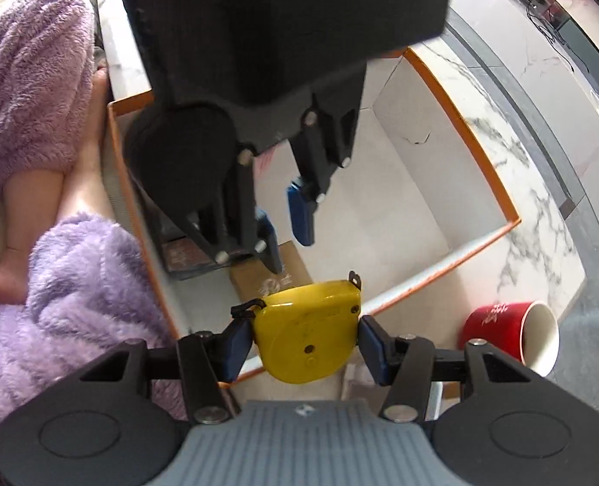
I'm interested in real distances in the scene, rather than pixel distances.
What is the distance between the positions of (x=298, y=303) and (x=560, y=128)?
179.0cm

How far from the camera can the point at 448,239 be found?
0.366m

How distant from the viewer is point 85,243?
220 millimetres

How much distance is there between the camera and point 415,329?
333mm

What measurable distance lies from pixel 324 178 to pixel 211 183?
0.331ft

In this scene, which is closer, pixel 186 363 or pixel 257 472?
pixel 257 472

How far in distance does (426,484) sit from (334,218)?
318 millimetres

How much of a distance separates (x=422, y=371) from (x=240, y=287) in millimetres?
239

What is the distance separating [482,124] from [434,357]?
518mm

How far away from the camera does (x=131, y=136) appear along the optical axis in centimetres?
10.4

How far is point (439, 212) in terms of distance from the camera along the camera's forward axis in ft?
1.191

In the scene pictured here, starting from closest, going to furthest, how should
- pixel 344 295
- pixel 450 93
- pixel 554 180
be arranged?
pixel 344 295, pixel 450 93, pixel 554 180

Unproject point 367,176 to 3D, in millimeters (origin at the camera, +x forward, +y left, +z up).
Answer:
(371, -80, 79)

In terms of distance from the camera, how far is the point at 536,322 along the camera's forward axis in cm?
27.8

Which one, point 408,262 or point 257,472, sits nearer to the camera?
point 257,472

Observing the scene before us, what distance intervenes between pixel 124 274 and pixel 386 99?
0.347m

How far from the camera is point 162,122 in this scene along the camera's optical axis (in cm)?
10.2

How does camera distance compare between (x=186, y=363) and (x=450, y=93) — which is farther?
(x=450, y=93)

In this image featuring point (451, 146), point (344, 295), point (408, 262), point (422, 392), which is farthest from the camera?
point (408, 262)

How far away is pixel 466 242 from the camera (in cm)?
33.9

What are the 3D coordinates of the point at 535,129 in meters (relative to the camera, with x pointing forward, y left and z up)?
(1.175, -1.127, 0.552)

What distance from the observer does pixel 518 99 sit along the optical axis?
1.211 m

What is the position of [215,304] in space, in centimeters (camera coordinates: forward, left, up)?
(29.7, 8.1, -5.8)
